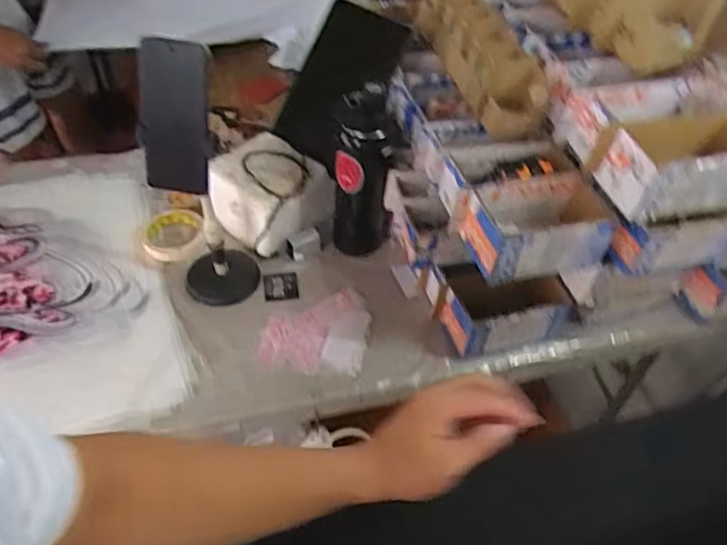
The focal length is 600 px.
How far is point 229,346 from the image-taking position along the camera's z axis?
84.7 centimetres

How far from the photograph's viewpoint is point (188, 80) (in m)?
0.691

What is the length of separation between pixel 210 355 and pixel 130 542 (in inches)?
17.74

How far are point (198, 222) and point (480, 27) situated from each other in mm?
534

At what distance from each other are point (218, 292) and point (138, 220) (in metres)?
0.229

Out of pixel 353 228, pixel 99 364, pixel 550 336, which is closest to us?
pixel 99 364

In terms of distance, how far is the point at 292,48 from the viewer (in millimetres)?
1578

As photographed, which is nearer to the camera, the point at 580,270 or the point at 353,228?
the point at 580,270

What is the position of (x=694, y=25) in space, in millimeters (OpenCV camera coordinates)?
(405, -301, 735)

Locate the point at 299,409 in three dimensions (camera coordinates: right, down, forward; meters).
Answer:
(-0.083, 0.177, 0.781)

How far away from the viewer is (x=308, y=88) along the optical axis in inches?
43.46

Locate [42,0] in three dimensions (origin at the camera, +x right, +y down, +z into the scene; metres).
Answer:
(-1.012, -0.857, 1.895)

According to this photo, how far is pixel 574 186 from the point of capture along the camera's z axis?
0.754 meters

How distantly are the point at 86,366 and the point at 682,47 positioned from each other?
87.4 cm

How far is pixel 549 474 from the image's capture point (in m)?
0.749

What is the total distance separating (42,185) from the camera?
3.481ft

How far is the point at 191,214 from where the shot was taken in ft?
3.290

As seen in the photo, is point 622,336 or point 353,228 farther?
point 353,228

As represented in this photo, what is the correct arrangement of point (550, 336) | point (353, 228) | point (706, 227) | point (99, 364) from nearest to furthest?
1. point (706, 227)
2. point (99, 364)
3. point (550, 336)
4. point (353, 228)

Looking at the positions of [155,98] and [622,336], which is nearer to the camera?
[155,98]

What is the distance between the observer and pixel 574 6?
0.792m

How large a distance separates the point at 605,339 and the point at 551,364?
95 mm

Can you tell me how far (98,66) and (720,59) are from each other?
190.8 centimetres
